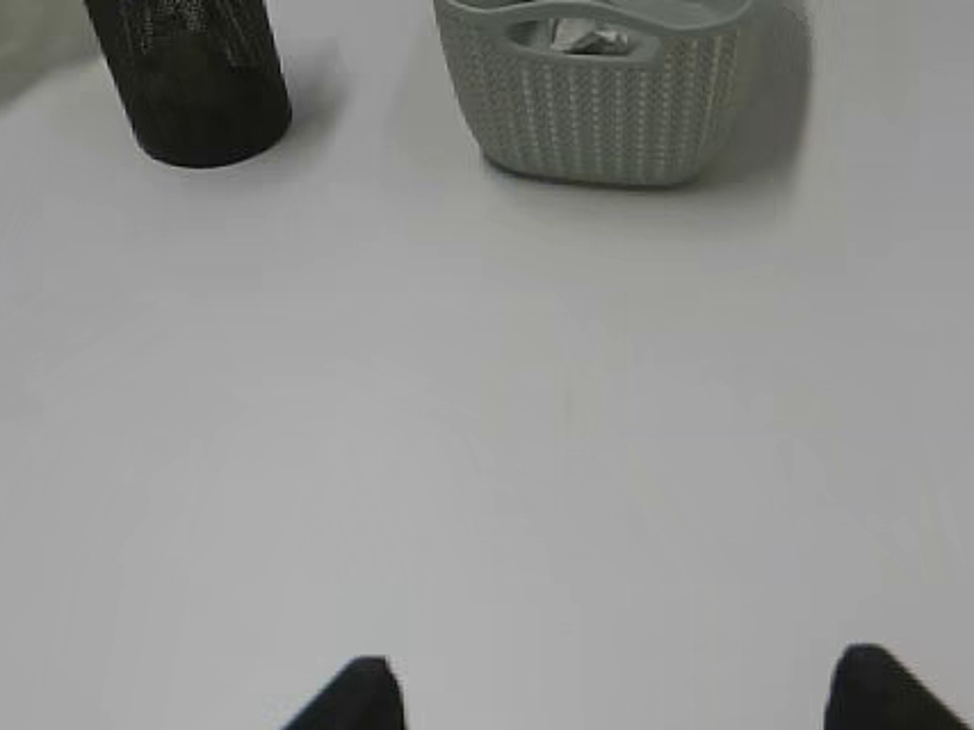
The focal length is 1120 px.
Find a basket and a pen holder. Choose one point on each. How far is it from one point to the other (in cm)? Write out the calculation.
Basket: at (639, 119), depth: about 49.5 cm
Pen holder: at (195, 62), depth: about 51.1 cm
Difference in the image plane: about 20.3 cm
Depth difference = 51.1 - 49.5 = 1.6 cm
Straight-line distance = sqrt(difference in the image plane^2 + depth difference^2) = sqrt(20.3^2 + 1.6^2) = 20.4 cm
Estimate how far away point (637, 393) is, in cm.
44.9
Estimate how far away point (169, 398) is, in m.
0.446
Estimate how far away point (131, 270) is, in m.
0.496
